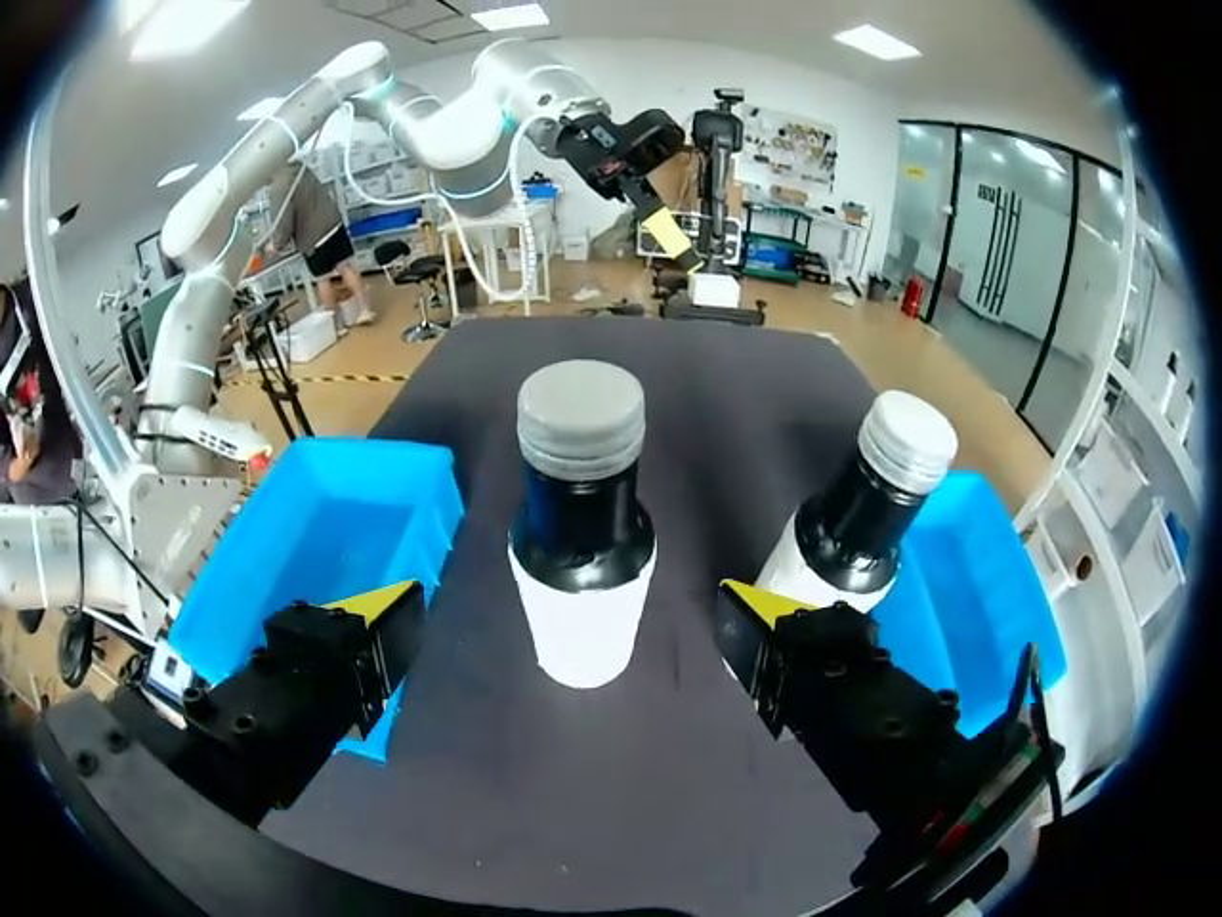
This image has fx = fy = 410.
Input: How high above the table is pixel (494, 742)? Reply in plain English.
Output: It's 0.0 in up.
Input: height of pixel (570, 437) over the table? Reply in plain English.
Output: It's 7.5 in up.
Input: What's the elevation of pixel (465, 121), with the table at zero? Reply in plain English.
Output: It's 12.7 in up.
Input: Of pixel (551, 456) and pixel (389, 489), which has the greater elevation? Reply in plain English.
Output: It's pixel (551, 456).
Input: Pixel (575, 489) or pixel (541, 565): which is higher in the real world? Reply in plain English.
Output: Pixel (575, 489) is higher.
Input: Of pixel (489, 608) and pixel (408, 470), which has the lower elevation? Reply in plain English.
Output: It's pixel (489, 608).
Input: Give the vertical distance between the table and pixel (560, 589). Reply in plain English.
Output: It's 5.0 in up.
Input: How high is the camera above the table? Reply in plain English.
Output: It's 10.2 in up.
